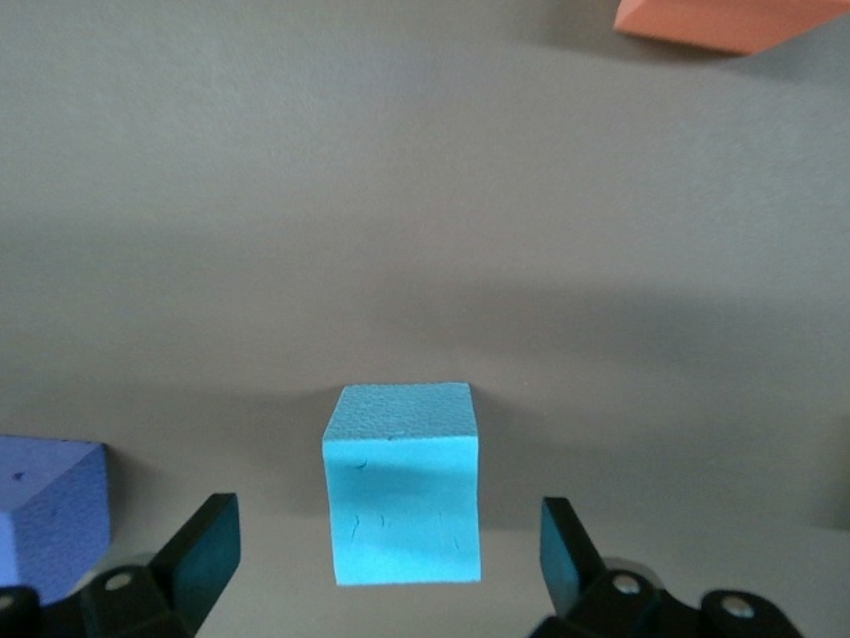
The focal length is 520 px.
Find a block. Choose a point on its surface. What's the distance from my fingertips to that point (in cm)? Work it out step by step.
Where the fingertips would meet: at (394, 508), depth ~ 16.4 cm
Block: at (400, 444), depth ~ 18.7 cm
Forward = object depth - fingertip depth = 18.7 - 16.4 = 2.3 cm
Right of the fingertips ~ 0.1 cm
Down from the fingertips ~ -1.5 cm
Straight-line distance = sqrt(forward**2 + right**2 + down**2) = sqrt(2.3**2 + 0.1**2 + (-1.5)**2) = 2.7 cm
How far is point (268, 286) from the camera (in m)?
0.235
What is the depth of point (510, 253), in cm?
23.0
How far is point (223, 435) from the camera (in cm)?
25.2
